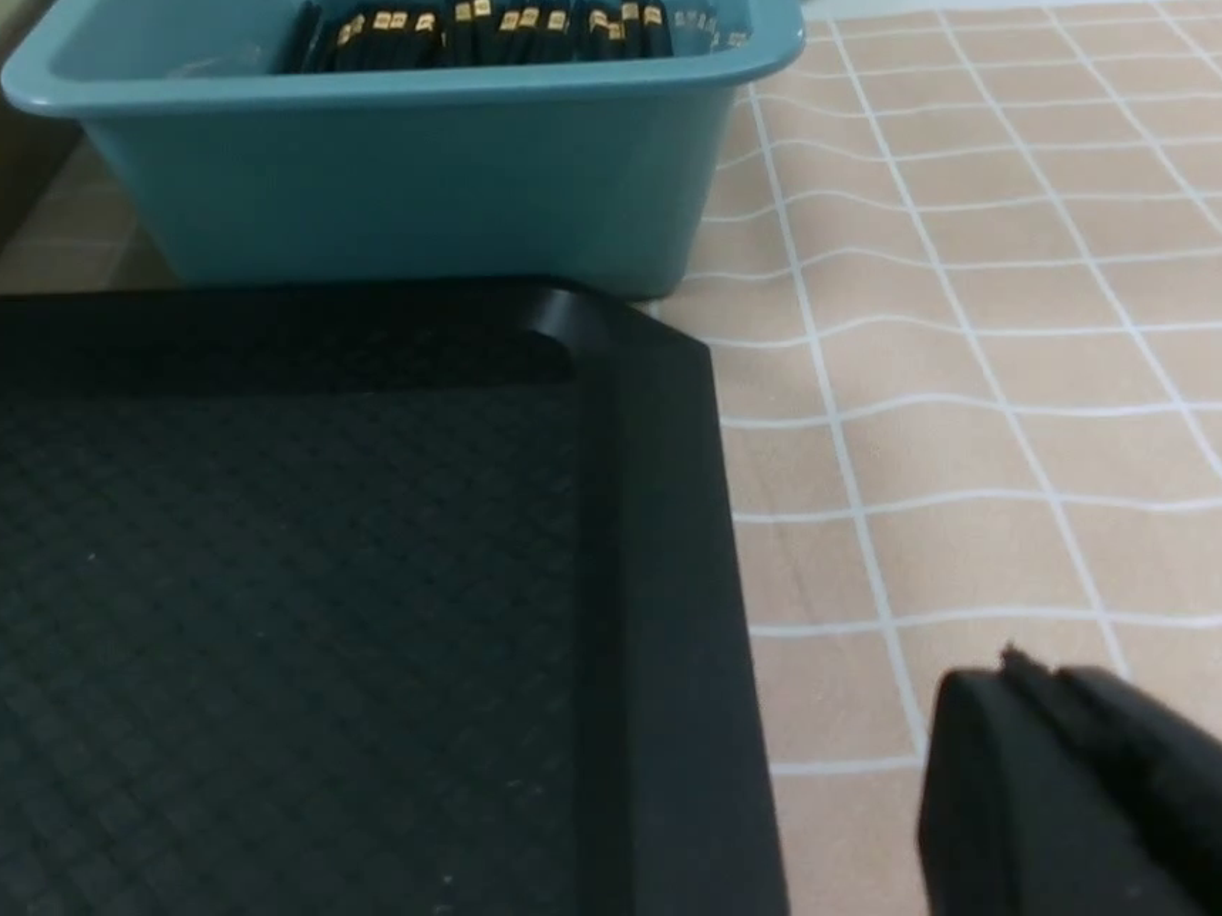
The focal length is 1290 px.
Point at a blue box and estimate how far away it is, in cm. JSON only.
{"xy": [416, 175], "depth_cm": 37.6}
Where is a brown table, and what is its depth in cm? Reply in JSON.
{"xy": [1110, 390], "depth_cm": 37.1}
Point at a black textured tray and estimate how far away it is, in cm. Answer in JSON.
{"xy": [115, 602], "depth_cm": 31.9}
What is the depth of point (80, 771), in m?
0.280
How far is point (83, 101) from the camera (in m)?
0.350
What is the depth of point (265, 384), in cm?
38.9
